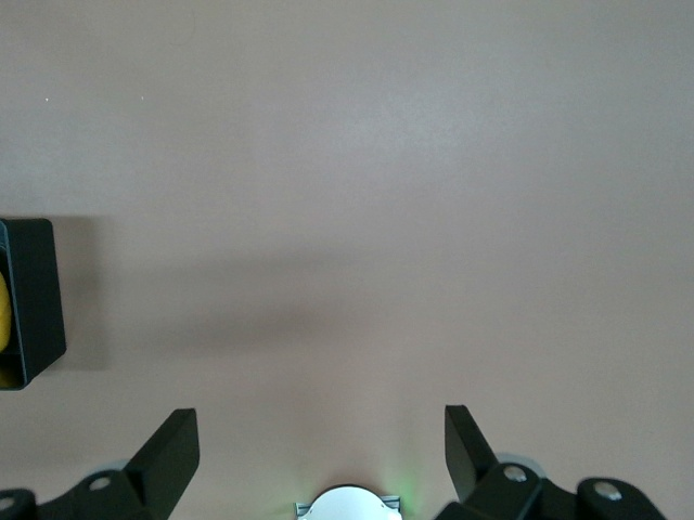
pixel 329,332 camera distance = 0.677 metres
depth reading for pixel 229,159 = 0.620 metres
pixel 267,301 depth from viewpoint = 0.665 metres
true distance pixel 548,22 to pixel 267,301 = 0.580 metres
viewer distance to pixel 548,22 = 0.587 metres
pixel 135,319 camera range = 0.669 metres
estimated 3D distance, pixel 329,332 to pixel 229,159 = 0.307 metres
